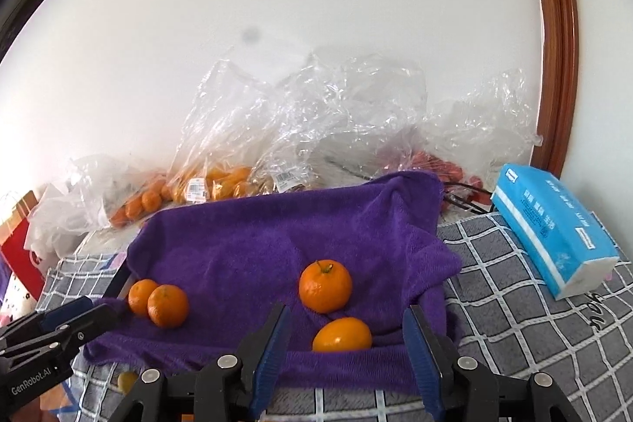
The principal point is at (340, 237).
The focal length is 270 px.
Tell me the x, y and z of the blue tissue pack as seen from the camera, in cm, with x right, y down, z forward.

(19.2, 0.7, 16.8)

